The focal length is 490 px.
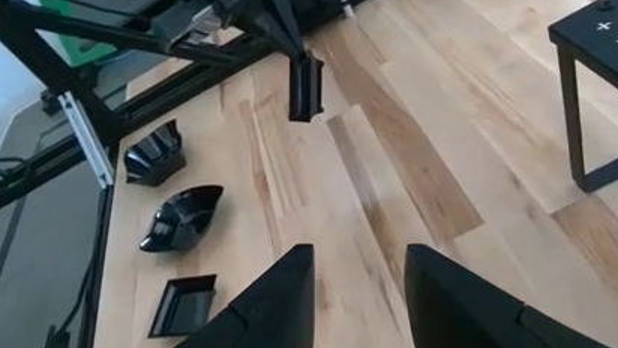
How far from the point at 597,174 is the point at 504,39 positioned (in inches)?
8.42

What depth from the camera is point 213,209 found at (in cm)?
54.4

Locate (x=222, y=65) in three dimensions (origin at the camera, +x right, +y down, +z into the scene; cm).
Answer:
(-13.1, -16.6, 75.1)

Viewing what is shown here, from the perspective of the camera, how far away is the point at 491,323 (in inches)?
2.67

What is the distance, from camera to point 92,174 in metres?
0.729

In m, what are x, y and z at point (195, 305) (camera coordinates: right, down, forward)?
(-0.108, 0.126, 0.468)

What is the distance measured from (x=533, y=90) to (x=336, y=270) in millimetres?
255

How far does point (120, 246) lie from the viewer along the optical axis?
597 mm

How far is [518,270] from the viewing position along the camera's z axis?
35.5 cm

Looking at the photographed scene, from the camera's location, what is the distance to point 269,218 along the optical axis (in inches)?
20.17

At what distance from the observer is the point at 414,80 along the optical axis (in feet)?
1.815

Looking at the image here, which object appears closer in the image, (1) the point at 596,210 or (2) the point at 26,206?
(1) the point at 596,210

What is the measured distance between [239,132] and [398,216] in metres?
0.285

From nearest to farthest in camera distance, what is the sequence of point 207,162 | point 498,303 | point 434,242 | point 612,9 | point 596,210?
point 498,303, point 612,9, point 596,210, point 434,242, point 207,162

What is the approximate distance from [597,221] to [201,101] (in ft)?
1.857

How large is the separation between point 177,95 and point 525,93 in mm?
516

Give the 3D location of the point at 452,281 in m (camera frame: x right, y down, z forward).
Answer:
(0.025, 0.019, 0.083)

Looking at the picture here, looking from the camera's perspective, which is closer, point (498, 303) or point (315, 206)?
point (498, 303)

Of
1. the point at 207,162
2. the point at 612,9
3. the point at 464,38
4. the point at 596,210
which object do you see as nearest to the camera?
the point at 612,9

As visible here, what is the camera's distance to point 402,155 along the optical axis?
0.486 m

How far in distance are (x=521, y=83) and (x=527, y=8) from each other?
0.418ft

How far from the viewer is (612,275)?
1.060 feet

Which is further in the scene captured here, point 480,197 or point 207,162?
point 207,162
